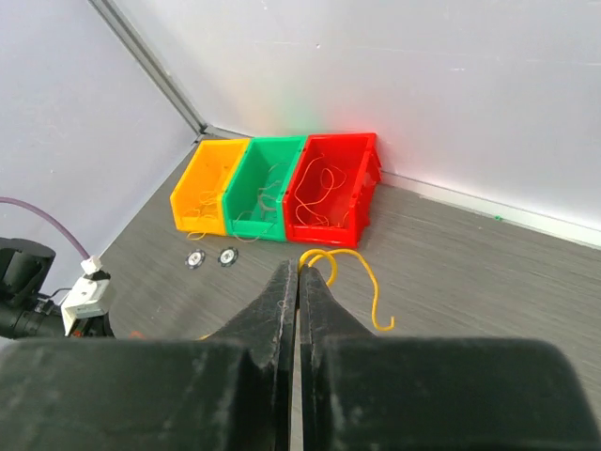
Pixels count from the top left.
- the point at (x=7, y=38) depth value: 69.9 cm.
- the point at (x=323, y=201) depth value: 68.8 cm.
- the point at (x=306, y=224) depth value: 65.6 cm.
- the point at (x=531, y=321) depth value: 47.3 cm.
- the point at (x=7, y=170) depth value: 76.2 cm.
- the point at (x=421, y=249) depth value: 58.3 cm.
